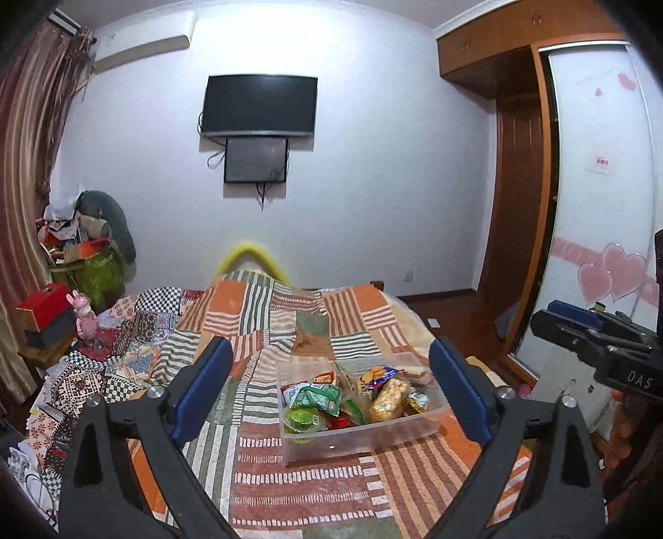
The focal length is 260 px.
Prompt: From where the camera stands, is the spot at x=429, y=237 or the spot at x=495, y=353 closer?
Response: the spot at x=495, y=353

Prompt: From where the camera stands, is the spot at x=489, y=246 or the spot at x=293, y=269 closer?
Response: the spot at x=293, y=269

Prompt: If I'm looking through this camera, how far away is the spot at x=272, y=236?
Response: 168 centimetres

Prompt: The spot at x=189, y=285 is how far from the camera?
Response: 161 centimetres

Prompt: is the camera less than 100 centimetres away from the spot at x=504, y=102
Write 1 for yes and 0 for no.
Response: 0

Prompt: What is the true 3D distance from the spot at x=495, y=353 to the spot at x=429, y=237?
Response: 109 centimetres

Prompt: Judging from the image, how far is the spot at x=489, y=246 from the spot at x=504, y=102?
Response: 145 centimetres

